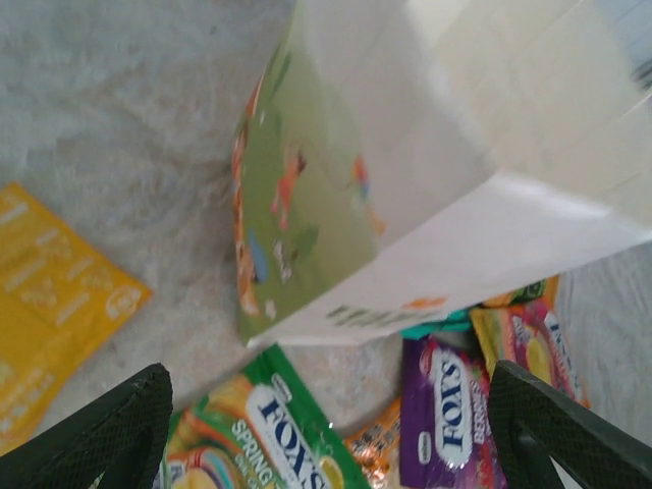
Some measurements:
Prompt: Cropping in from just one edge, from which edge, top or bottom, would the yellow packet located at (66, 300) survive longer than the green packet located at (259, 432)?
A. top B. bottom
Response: B

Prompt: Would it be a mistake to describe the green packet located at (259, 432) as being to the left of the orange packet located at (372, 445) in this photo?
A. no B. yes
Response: A

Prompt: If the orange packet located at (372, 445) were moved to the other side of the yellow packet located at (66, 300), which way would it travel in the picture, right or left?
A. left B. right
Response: A

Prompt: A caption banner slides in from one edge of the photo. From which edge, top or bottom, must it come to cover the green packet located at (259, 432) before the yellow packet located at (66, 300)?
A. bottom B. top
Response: A

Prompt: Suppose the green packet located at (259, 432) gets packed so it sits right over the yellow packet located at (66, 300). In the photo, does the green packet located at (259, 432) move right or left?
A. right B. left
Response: B

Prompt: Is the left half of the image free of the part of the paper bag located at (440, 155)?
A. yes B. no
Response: A

